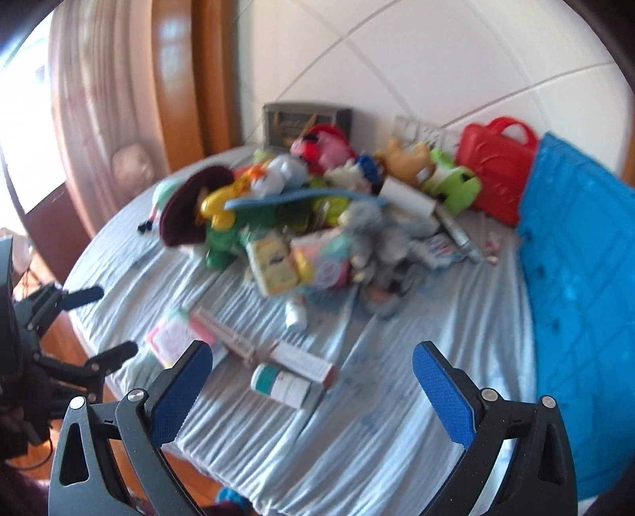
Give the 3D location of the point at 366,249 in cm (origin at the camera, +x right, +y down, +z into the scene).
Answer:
(7.0, -2.8, 31.1)

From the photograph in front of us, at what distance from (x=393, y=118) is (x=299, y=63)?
0.374 m

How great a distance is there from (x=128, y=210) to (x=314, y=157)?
0.538m

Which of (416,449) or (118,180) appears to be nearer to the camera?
(416,449)

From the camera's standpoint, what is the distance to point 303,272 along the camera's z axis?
0.995ft

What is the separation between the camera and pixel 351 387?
256 mm

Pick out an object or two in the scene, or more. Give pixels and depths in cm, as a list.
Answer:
- white bottle (281, 386): 22.8 cm
- carton (306, 361): 26.1 cm

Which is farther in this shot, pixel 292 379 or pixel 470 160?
pixel 470 160

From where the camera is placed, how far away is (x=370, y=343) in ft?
0.974

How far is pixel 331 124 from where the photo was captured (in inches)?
24.30

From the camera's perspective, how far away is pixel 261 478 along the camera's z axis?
0.580 feet

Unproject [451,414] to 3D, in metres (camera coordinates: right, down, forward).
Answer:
(0.051, 0.053, 0.068)

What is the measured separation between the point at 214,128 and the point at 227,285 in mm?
793

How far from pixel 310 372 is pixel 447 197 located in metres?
0.475

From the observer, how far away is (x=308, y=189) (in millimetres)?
389

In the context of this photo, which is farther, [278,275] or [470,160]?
[470,160]

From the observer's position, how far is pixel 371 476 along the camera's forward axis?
179mm

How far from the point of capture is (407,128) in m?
0.625
